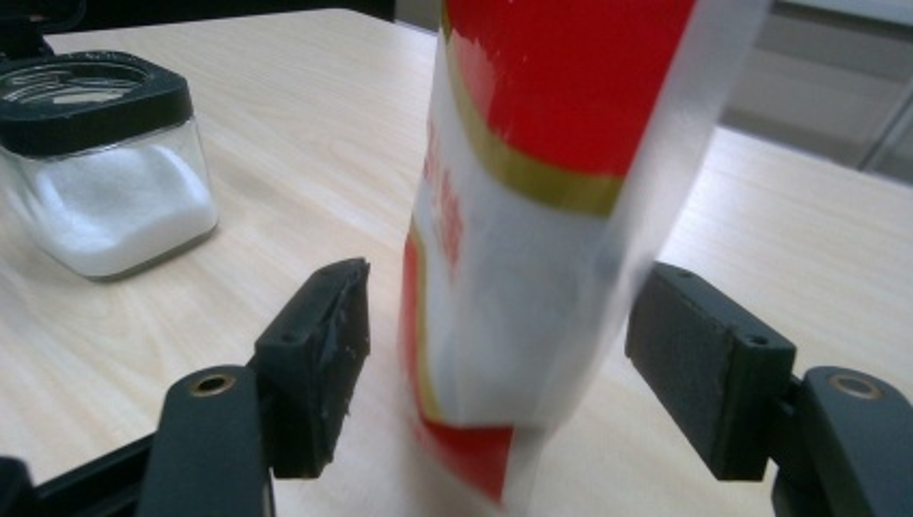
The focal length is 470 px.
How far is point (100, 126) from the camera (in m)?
0.185
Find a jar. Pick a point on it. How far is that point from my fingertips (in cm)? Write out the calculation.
Where the fingertips would meet: at (492, 285), depth ≈ 11.2 cm
Jar: at (102, 166), depth ≈ 19.4 cm
Forward = object depth − fingertip depth = 19.4 − 11.2 = 8.2 cm
Right of the fingertips ≈ -15.6 cm
Down from the fingertips ≈ -4.5 cm
Total distance = √(forward² + right² + down²) = √(8.2² + (-15.6)² + (-4.5)²) = 18.2 cm
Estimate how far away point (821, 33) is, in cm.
117.5
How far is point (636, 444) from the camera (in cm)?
18.3
